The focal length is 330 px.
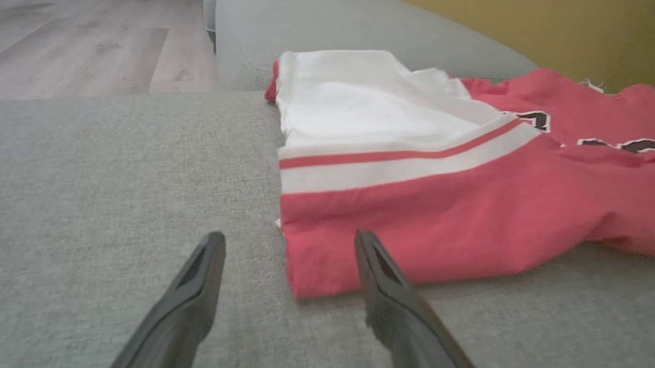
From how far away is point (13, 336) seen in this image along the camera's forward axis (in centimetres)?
8.5

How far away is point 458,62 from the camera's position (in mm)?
555

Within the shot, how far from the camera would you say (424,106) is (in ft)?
0.627

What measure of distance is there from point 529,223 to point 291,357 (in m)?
0.106

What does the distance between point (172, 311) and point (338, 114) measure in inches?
5.54

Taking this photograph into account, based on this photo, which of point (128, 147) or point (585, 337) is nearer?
point (585, 337)

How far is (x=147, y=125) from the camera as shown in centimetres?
20.6

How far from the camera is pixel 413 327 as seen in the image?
72 mm

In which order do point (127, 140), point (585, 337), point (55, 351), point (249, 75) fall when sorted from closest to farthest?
point (55, 351) < point (585, 337) < point (127, 140) < point (249, 75)

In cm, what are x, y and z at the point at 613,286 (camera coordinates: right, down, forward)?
(11.3, 4.1, 13.7)

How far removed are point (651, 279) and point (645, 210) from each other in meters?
0.029

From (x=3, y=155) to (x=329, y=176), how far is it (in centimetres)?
18.2

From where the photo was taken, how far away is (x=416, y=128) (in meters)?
0.172

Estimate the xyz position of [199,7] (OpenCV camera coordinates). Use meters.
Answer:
(-0.947, -1.308, 2.453)

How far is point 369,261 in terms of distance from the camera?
0.298ft

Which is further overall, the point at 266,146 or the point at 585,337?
the point at 266,146

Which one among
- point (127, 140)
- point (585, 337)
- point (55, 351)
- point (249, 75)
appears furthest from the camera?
point (249, 75)

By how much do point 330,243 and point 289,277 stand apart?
0.019 meters

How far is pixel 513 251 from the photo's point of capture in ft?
0.431

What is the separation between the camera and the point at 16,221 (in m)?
0.122

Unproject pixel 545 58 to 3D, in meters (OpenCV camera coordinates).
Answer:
(0.408, -0.235, 0.683)

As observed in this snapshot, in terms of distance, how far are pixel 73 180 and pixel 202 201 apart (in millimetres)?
67

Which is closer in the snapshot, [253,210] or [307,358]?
[307,358]
